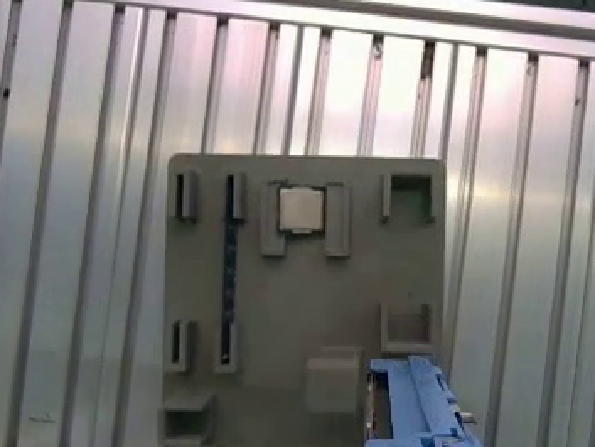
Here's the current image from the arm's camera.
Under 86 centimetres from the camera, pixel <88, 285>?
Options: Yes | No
Yes
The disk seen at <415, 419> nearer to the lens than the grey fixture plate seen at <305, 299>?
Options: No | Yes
Yes
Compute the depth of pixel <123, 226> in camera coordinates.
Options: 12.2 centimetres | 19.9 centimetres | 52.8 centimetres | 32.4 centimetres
52.8 centimetres
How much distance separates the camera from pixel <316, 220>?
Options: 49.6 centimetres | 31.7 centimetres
49.6 centimetres
